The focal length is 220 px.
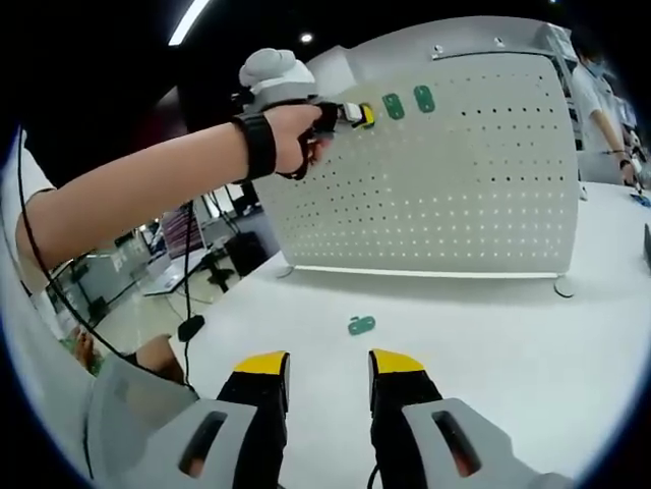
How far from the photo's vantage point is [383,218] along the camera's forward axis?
391 mm

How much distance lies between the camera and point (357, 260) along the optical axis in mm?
483

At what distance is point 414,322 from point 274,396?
29.5cm

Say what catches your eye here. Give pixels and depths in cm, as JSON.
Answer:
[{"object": "loose green hook", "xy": [360, 325], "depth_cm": 32.4}, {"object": "upright pegboard", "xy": [458, 173], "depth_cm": 27.0}]

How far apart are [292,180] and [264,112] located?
0.314m

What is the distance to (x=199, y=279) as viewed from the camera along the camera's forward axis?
3.433m

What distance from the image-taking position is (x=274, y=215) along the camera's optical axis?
1.870 feet

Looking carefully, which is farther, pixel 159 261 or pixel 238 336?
pixel 159 261

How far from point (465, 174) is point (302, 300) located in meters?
0.407

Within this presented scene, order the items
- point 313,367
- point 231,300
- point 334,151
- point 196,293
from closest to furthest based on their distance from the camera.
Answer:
point 313,367
point 334,151
point 231,300
point 196,293

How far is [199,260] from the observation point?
0.715m

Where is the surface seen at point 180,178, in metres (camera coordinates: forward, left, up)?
(0.122, 0.108, 0.053)

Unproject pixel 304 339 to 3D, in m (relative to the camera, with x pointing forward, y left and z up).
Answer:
(0.354, 0.043, -0.154)

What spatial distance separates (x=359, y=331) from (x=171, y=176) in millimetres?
320

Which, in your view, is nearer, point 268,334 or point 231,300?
point 268,334

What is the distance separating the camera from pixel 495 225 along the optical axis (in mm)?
269

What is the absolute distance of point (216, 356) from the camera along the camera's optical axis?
36.9cm

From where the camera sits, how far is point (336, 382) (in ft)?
0.836
